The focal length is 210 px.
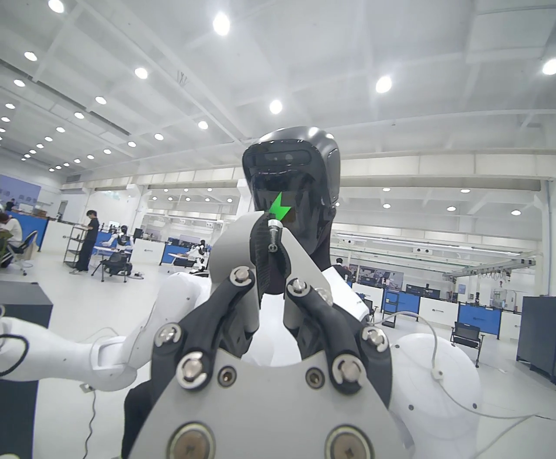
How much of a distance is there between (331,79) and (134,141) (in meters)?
6.156

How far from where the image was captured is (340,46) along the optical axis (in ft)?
10.425

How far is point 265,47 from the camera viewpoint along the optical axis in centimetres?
338.4

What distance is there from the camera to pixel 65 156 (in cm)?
695.0

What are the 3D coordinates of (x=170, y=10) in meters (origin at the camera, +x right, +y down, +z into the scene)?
(-1.582, -3.482, 2.969)

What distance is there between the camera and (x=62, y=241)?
183.99 inches

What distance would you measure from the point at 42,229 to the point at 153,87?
410.5cm

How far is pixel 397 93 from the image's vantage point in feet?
12.228

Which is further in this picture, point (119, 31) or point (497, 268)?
point (497, 268)

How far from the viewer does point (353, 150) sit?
17.384 ft

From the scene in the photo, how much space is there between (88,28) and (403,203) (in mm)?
8656

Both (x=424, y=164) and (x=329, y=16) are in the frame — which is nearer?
(x=329, y=16)

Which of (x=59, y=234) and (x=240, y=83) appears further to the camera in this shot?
(x=59, y=234)

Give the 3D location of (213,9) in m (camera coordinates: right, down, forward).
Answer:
(-0.873, -3.386, 2.929)

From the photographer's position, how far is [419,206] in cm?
635.5

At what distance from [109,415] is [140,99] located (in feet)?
19.784

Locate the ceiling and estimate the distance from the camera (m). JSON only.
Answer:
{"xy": [348, 44], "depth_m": 3.122}

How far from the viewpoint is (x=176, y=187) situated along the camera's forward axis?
7.483 meters
